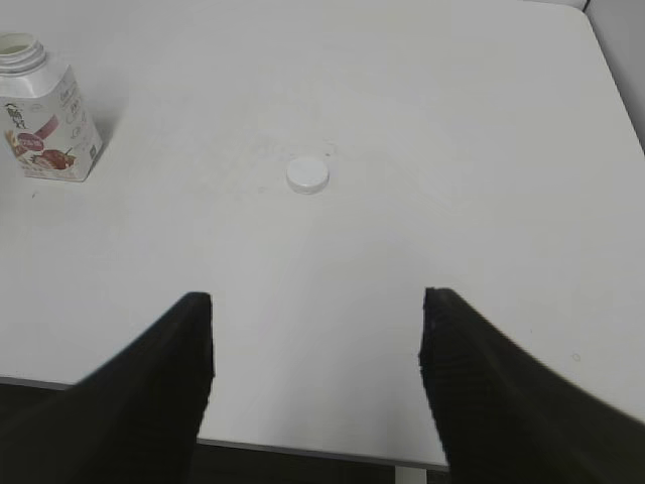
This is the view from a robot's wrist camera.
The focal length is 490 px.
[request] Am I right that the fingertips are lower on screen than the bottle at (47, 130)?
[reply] Yep.
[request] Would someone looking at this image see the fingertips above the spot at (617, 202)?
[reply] Nope.
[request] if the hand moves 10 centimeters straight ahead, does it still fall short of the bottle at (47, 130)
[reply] Yep.
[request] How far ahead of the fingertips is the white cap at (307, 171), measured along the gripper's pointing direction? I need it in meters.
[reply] Roughly 0.311 meters.
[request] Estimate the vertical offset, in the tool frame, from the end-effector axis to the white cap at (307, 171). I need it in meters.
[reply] Down 0.063 meters.
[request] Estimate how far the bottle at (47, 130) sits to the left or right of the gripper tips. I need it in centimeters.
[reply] Left 20.3 centimeters.
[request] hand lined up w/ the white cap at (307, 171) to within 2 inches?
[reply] Nope.
